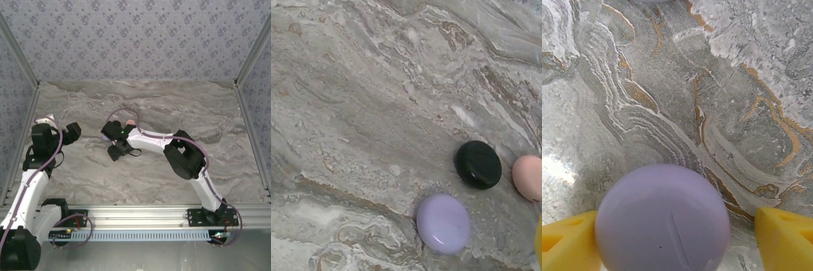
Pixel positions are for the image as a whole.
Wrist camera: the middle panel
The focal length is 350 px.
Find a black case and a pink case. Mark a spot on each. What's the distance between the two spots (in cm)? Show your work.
Black case: at (478, 164), depth ≈ 33.5 cm
Pink case: at (532, 177), depth ≈ 35.8 cm
Offset in the image plane ≈ 6.6 cm
Depth offset = 35.8 − 33.5 = 2.3 cm
Distance = √(offset in the image plane² + depth offset²) = √(6.6² + 2.3²) = 7.0 cm
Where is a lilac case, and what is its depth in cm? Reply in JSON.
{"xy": [442, 223], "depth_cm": 28.7}
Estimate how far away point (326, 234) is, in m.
0.263
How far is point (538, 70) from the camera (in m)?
0.491
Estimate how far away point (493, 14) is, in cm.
51.1
